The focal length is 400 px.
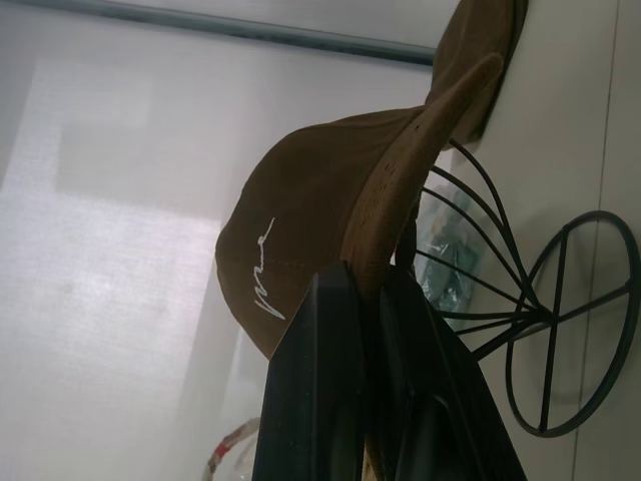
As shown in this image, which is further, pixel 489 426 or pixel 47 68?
pixel 47 68

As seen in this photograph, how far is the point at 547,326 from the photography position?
0.248 metres

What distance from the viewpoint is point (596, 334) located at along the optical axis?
0.666 feet

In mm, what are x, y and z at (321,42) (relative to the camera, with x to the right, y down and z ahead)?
(3, -423, 836)

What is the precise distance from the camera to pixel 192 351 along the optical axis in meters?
0.787

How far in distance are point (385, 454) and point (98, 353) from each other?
0.873m

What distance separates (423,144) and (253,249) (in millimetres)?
111

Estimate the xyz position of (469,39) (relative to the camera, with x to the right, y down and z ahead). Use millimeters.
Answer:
(182, -246, 477)

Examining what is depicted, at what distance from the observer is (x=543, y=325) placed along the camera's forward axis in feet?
0.829

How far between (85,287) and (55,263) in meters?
0.081

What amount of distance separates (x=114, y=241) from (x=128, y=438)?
0.393 m

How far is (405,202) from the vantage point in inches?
3.26

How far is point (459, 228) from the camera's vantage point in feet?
1.390

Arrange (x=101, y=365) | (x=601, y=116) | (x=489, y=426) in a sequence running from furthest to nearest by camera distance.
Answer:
(x=101, y=365), (x=601, y=116), (x=489, y=426)

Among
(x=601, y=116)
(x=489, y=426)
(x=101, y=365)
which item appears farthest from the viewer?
(x=101, y=365)

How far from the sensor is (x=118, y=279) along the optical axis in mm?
804

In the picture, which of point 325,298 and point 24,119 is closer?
point 325,298

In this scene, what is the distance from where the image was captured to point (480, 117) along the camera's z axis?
18.83 inches

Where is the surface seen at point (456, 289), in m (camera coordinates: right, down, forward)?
(0.149, 0.052, 0.432)

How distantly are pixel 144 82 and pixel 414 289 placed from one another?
924 millimetres

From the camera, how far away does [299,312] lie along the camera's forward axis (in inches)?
2.95

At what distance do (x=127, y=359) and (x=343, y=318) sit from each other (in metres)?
0.844

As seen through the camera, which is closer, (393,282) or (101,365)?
(393,282)
